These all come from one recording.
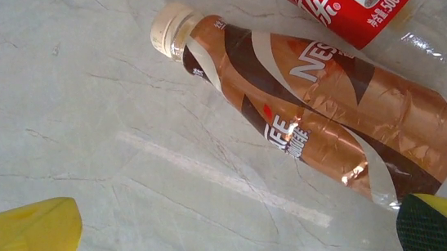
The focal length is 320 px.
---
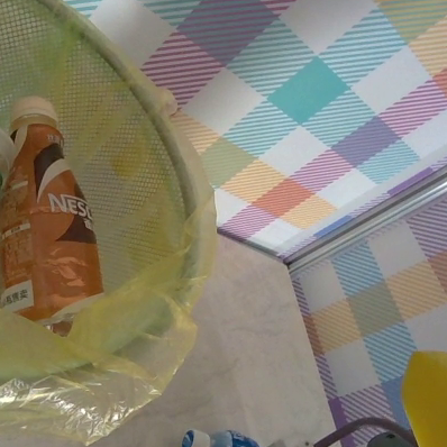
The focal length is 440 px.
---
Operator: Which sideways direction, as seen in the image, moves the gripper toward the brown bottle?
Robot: left
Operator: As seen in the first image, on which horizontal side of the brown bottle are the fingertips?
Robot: left
